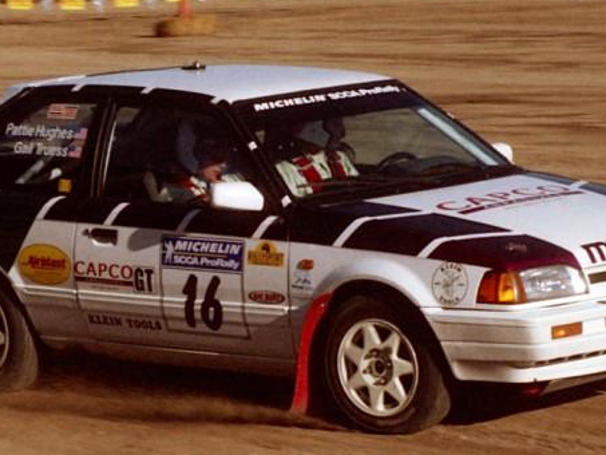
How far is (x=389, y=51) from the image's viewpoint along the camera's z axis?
2870cm

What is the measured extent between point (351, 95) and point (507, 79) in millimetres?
15811

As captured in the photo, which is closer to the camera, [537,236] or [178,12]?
[537,236]

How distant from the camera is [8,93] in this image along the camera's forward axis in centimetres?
936

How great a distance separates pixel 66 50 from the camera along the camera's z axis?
31337mm

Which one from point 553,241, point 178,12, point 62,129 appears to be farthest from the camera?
point 178,12

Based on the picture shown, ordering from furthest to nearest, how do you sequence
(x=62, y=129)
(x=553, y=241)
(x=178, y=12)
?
(x=178, y=12)
(x=62, y=129)
(x=553, y=241)

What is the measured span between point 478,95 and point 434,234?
15.4 meters

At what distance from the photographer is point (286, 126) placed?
8.34 m

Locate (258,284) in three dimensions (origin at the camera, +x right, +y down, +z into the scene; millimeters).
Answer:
(-188, 243, 7991)

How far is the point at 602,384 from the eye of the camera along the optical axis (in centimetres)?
840

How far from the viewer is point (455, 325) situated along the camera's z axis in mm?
7379

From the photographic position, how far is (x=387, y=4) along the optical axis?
1500 inches

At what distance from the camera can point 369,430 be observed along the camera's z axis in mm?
7700

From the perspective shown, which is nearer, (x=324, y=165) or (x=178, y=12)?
(x=324, y=165)

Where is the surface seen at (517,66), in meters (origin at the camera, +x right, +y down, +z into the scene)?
(2.92, -2.20, 25.71)

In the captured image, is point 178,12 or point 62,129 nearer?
point 62,129

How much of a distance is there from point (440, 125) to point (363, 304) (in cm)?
153

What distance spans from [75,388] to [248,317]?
4.35 feet

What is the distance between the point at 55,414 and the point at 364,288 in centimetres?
173

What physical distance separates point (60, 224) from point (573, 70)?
16.8 metres

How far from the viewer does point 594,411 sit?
8.06m

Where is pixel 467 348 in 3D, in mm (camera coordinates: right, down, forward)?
(647, 476, 7369)
